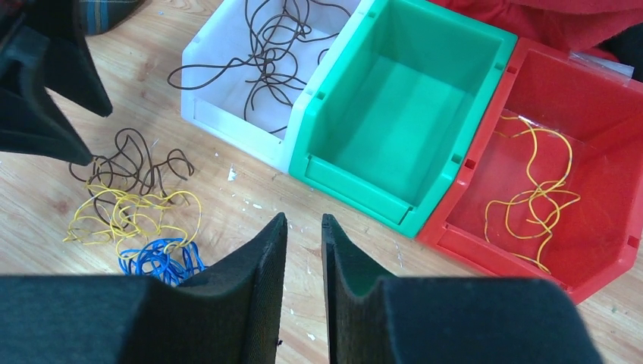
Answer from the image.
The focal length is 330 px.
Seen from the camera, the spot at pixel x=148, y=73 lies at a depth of 14 inches.
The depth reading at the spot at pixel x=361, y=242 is 12 inches.
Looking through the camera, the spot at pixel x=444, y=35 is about 11 inches away.
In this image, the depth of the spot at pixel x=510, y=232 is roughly 11 inches.
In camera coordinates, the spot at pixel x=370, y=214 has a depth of 11 inches.
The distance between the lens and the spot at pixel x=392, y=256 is 12 inches.
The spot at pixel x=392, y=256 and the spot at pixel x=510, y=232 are 4 inches apart.
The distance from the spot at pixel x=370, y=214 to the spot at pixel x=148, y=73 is 12 inches.
